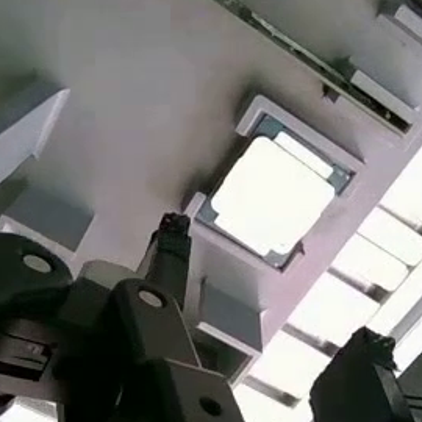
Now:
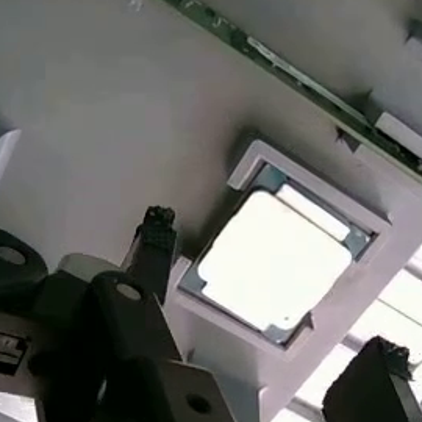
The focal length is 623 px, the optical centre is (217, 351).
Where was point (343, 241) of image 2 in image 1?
[327, 179]
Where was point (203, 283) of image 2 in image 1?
[216, 215]
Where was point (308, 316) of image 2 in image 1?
[300, 243]
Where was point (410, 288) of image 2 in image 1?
[384, 224]
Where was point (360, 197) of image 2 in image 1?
[341, 143]
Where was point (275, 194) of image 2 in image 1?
[273, 139]
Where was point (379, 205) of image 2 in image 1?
[356, 150]
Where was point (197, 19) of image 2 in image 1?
out of view
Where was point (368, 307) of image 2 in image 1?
[349, 238]
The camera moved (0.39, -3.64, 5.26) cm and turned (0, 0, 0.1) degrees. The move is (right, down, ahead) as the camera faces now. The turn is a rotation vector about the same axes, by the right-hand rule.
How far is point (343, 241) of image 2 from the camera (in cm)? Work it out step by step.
In image 1: (327, 179)
Lens distortion: small
Corrected for the turn = (327, 179) rotated by (0, 0, -0.1) degrees = (327, 179)
Parallax in y = 179 - 241 = -62 px
Pixels from centre = 179 - 351 = -172 px
Depth = (focal length * move down - pixels from centre * move ahead) / parallax = (623 * (-3.64) - (-172) * 5.26) / (-62) = (-2267.72 - (-904.72)) / (-62) = -1363 / (-62) = 22.0 cm
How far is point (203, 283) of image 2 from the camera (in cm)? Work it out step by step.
In image 1: (216, 215)
Lens distortion: small
Corrected for the turn = (216, 215) rotated by (0, 0, -0.1) degrees = (216, 215)
Parallax in y = 215 - 283 = -68 px
Pixels from centre = 215 - 351 = -136 px
Depth = (focal length * move down - pixels from centre * move ahead) / parallax = (623 * (-3.64) - (-136) * 5.26) / (-68) = (-2267.72 - (-715.36)) / (-68) = -1552.36 / (-68) = 22.8 cm
